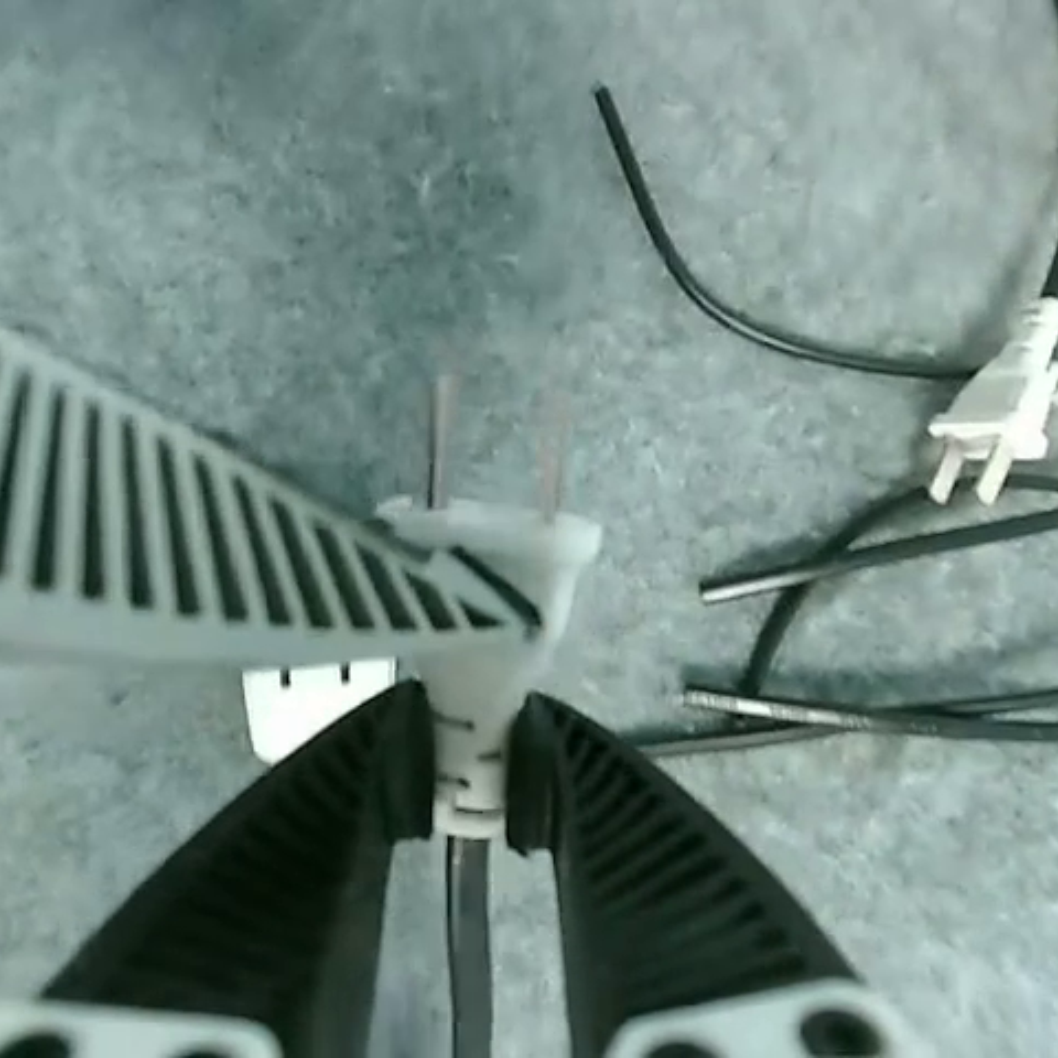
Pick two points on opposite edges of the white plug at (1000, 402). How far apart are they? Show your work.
Physical span ≈ 2.2 cm
Endpoints: (973, 379), (1045, 441)
Span in the image = √((1045 − 973)² + (441 − 379)²) = 95 px
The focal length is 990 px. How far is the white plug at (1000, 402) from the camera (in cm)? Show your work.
Distance from the camera = focal length × physical span / span in the image = 990 × 2.2 / 95 = 22.9 cm
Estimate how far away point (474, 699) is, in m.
0.124
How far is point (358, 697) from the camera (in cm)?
20.0
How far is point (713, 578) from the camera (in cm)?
23.1
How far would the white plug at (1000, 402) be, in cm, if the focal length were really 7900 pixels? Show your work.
Distance from the camera = focal length × physical span / span in the image = 7900 × 2.2 / 95 = 182.9 cm
